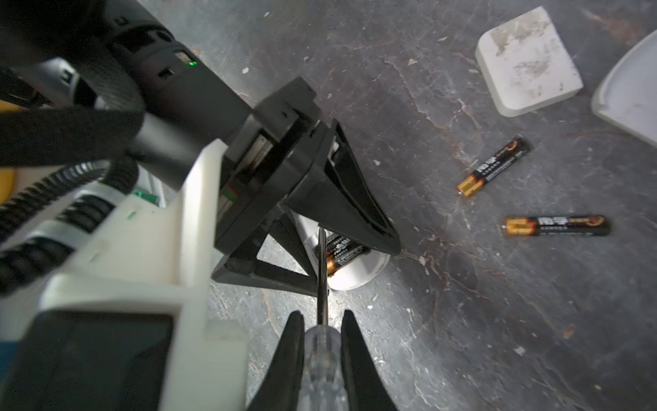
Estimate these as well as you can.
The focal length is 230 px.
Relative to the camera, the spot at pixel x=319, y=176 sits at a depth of 9 cm.
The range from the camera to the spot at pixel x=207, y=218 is 7 cm.
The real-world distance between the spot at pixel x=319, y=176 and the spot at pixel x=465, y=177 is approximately 11 cm.
